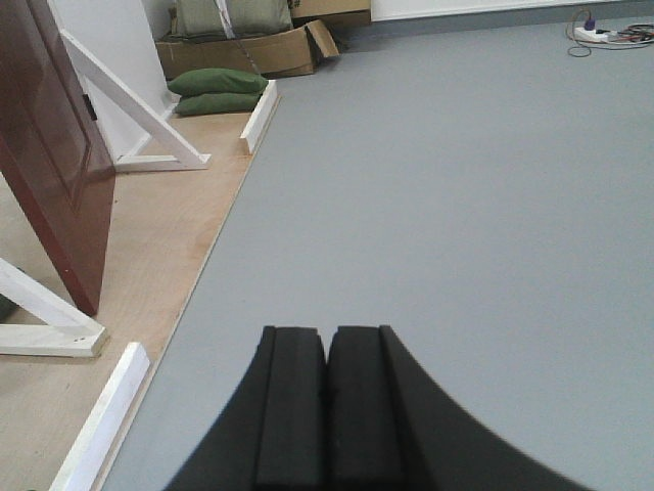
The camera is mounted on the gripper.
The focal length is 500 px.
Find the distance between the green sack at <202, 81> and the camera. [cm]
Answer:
248.5 centimetres
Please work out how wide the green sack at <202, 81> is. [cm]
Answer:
11.8 centimetres
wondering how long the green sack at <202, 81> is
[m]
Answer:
0.474 metres
